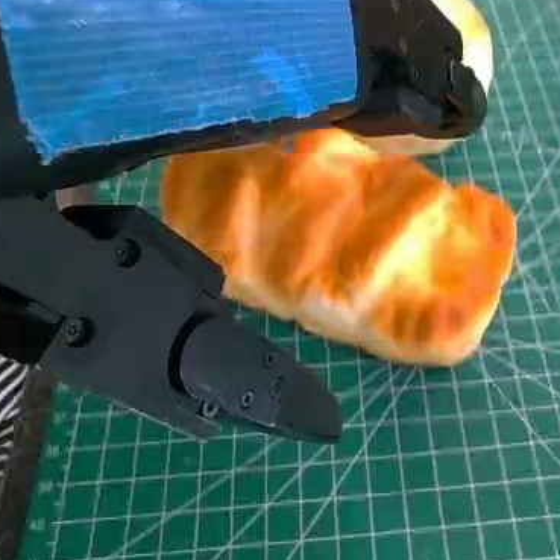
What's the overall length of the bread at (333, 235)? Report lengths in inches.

About 4.0 inches.

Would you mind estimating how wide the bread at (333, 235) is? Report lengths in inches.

Maybe 2.2 inches.

